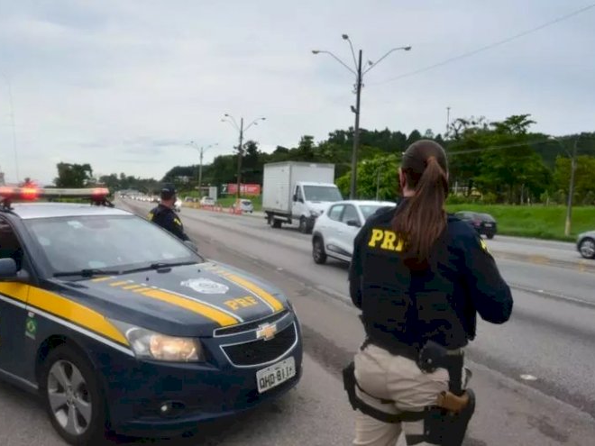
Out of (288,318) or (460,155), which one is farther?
(460,155)

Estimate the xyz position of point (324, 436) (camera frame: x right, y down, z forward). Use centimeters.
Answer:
(18, 142, 381)

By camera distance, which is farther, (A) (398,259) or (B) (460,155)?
(B) (460,155)

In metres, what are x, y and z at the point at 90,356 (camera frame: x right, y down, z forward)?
(-1.24, 0.80, 3.44)

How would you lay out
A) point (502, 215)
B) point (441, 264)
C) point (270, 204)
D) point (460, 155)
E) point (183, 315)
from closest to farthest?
1. point (441, 264)
2. point (183, 315)
3. point (270, 204)
4. point (502, 215)
5. point (460, 155)

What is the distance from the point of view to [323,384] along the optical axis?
488 centimetres

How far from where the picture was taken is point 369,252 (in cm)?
228

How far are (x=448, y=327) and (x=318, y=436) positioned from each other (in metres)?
2.02

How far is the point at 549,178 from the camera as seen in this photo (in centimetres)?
7493

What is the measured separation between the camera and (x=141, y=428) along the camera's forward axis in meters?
3.36

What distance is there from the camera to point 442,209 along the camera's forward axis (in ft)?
7.06

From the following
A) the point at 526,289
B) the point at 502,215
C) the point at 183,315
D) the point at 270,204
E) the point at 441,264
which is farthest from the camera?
the point at 502,215

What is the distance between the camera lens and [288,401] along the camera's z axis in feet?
14.4

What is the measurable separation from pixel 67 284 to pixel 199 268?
110 centimetres

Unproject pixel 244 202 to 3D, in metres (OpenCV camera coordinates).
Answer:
(-5.54, -2.18, 60.46)

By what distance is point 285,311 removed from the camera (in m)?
4.17

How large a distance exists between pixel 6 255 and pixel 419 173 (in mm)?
3524

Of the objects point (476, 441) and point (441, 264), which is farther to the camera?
point (476, 441)

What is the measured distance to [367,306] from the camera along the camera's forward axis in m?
2.27

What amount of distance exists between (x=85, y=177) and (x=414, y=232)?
15.1 meters

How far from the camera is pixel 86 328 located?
351 cm

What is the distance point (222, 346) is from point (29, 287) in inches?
59.4

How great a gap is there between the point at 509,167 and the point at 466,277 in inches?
2768
